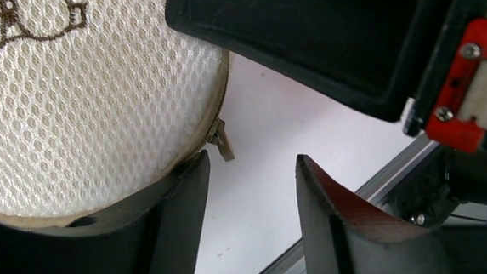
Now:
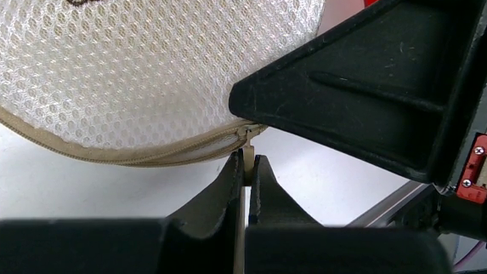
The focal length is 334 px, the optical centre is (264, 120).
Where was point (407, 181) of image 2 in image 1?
[401, 153]
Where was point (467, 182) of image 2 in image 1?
moved
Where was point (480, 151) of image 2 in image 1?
moved
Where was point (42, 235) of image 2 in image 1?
on the gripper
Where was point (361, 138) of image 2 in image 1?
moved
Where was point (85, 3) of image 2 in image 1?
out of view
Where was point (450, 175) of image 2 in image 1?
on the gripper
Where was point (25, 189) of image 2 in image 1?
out of view
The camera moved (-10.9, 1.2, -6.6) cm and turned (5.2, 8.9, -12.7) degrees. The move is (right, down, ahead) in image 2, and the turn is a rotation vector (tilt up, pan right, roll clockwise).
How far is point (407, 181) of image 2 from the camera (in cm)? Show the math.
Same point in image 1: (401, 153)
Lens distortion: small
Without the rotation = (401, 153) rotated by (-5.2, -8.9, 12.7) degrees = (332, 204)
Disparity in x = 332 - 407 = -75 px
Pixels from centre = 332 - 264 = 68 px
Depth = (focal length · move right - pixels from centre · move ahead) / disparity = (334 · (-10.9) - 68 · (-6.6)) / (-75) = (-3640.6 - (-448.8)) / (-75) = -3191.8 / (-75) = 42.6 cm
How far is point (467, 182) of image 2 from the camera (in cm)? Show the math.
Same point in image 1: it moved, so can't triangulate
Depth ≈ 9.8 cm
